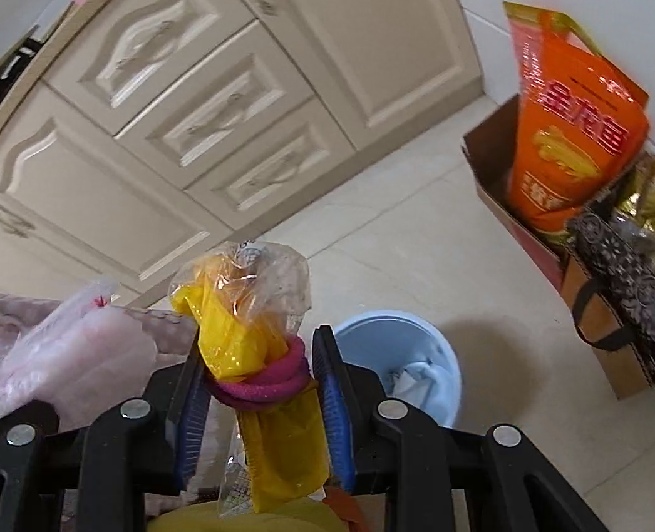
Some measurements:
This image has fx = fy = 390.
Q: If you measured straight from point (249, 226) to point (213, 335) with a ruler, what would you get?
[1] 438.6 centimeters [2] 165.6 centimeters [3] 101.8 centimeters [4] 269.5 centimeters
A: 3
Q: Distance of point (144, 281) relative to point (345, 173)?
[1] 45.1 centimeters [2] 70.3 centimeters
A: 2
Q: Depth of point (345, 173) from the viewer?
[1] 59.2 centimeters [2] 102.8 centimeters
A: 2
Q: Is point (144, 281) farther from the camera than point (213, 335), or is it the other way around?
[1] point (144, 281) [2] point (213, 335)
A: 1
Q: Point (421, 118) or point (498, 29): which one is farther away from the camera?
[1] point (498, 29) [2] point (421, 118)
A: 2
